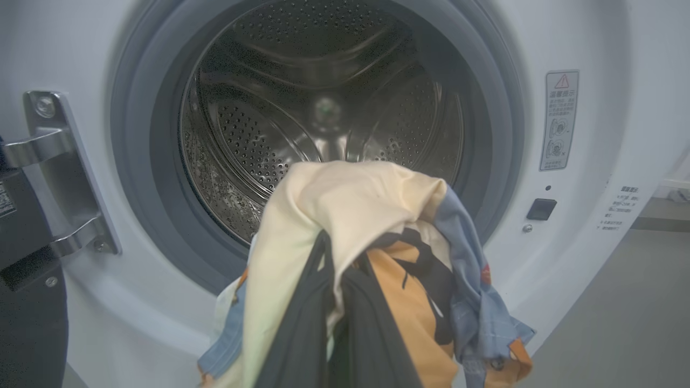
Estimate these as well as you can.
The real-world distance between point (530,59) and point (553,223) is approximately 15 cm.
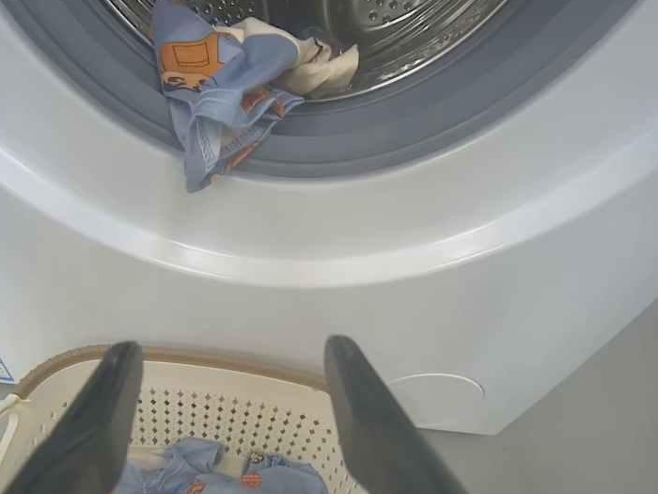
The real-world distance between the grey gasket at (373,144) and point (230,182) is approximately 9 cm.
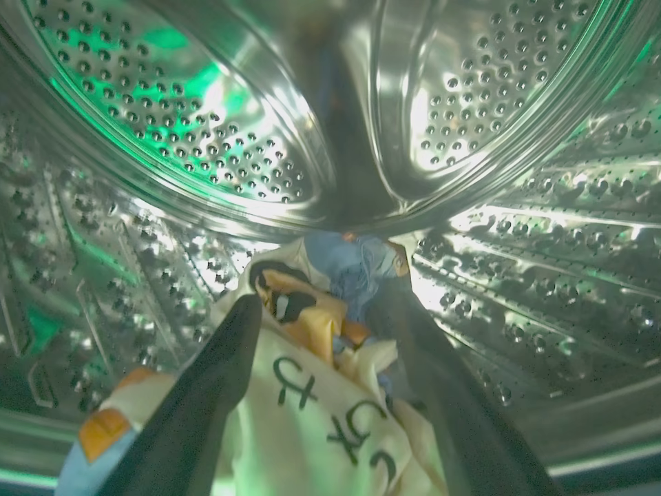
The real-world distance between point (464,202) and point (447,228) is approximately 3 cm.
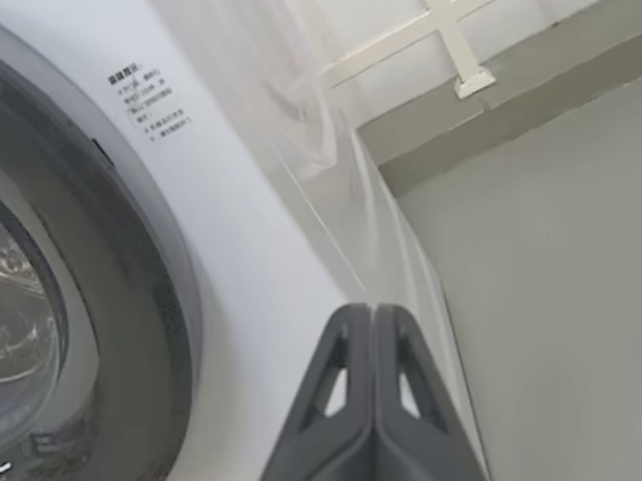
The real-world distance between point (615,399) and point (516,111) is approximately 60 cm.
